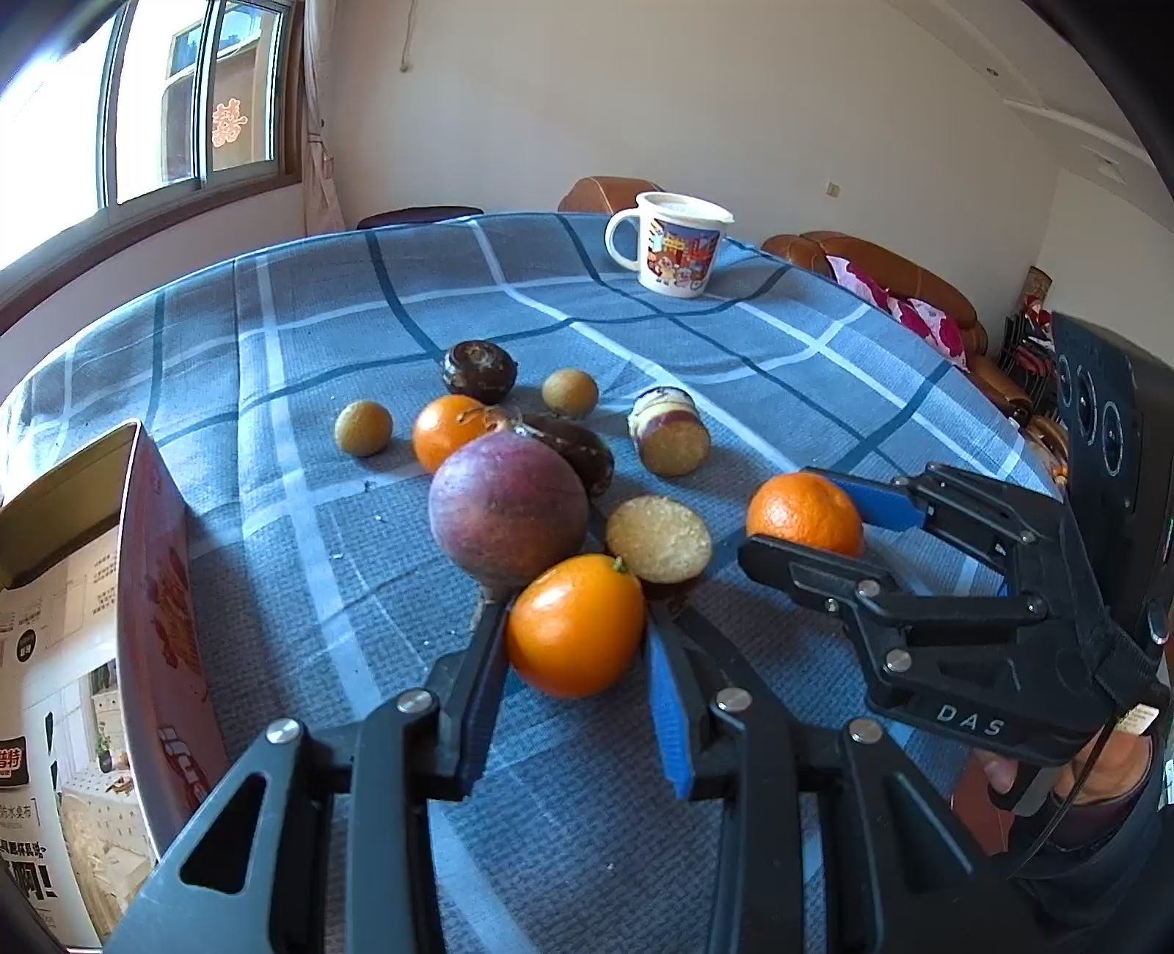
To make the smooth orange citrus fruit at column 577, row 624 as far from the camera as the printed mug, which way would the smooth orange citrus fruit at column 577, row 624 need to move, toward the camera or away from the camera?
=> away from the camera
If the smooth orange citrus fruit at column 577, row 624 and the printed mug were moved into a crowded drawer, which would need the larger clear patch, the smooth orange citrus fruit at column 577, row 624 or the printed mug?
=> the printed mug
Which fits the blank to make this false, farther from or closer to: 'the smooth orange citrus fruit at column 577, row 624 is ___ the camera than the printed mug'?
=> farther from
